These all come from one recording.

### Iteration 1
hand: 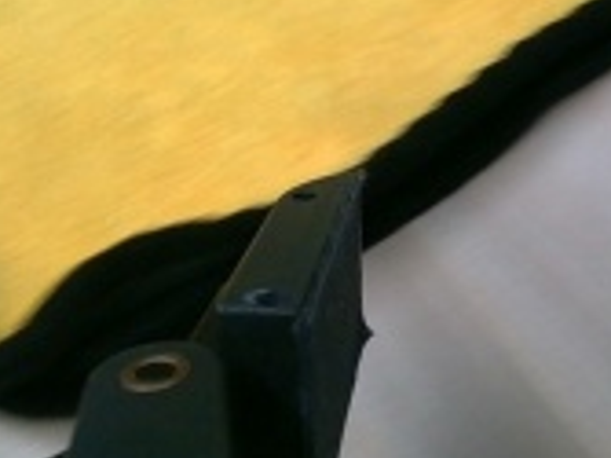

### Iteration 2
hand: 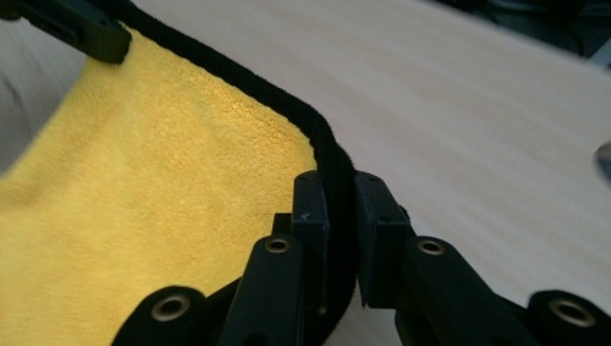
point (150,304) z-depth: 5.4 centimeters
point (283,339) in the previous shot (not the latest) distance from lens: 7.2 centimeters
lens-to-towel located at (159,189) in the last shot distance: 15.5 centimeters
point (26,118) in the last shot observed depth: 23.9 centimeters
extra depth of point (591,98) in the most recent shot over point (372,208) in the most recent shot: 14.3 centimeters
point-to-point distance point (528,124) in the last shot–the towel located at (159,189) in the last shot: 23.3 centimeters
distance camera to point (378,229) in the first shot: 15.4 centimeters
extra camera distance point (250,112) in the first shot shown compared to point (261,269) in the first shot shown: 9.4 centimeters
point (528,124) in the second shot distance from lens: 21.0 centimeters
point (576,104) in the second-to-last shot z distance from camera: 15.8 centimeters
